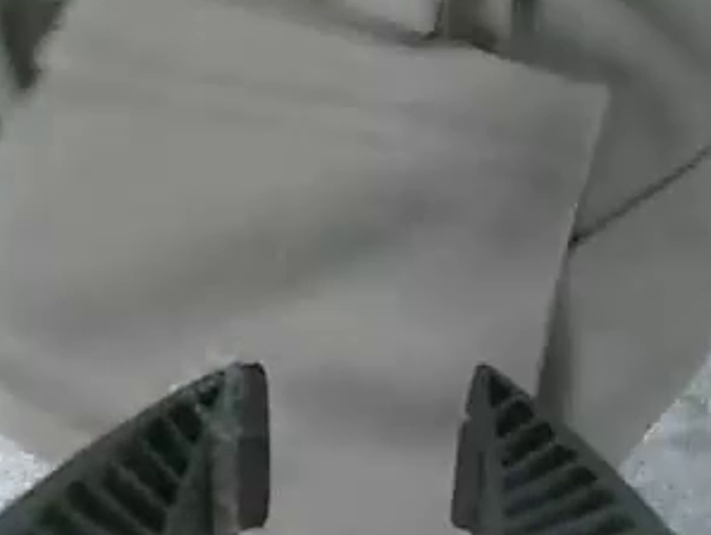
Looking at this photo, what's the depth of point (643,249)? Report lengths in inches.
~9.0 inches
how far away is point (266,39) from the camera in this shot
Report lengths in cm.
~19.1 centimeters
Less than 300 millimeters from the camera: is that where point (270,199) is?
yep
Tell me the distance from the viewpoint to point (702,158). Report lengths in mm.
~224 millimeters
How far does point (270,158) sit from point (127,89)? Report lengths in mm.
~29 millimeters
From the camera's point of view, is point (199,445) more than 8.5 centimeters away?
yep
